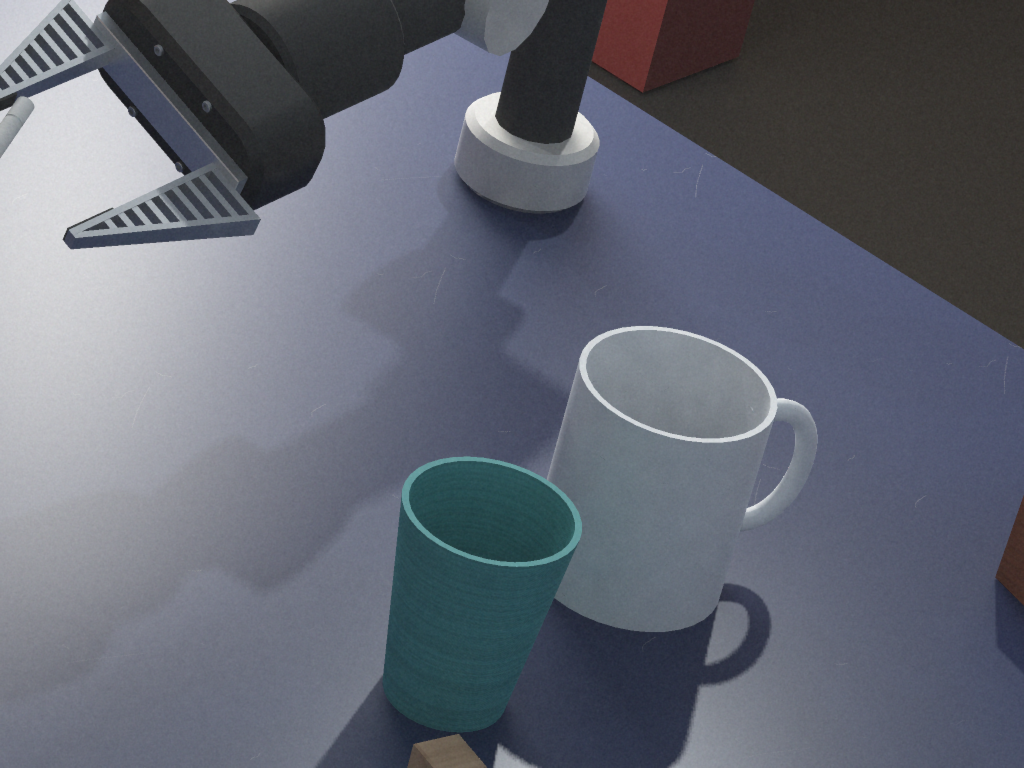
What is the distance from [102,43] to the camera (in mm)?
1802

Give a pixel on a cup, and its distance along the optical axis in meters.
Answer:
[471, 587], 1.693 meters

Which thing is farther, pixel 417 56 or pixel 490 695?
pixel 417 56

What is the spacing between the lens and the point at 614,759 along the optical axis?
1.753 meters

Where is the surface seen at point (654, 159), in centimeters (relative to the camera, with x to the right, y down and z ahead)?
(7.5, -11.8, 219.3)

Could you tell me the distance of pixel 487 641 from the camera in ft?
5.617

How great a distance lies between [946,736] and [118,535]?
14.61 inches

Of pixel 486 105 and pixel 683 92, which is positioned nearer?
pixel 486 105

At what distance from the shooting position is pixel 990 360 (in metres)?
2.096

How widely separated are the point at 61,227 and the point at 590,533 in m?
0.346

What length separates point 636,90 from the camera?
3.579 m

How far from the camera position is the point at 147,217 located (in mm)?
1761

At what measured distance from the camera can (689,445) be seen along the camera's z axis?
178.1 centimetres

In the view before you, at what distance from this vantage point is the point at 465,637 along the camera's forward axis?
5.610 feet

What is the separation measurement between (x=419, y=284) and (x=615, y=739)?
34.8 centimetres

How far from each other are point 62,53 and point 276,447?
0.710ft

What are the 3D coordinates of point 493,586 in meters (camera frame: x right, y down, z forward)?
(-0.007, 0.082, 1.692)

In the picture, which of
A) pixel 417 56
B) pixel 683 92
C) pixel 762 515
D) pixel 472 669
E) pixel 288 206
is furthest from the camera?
pixel 683 92
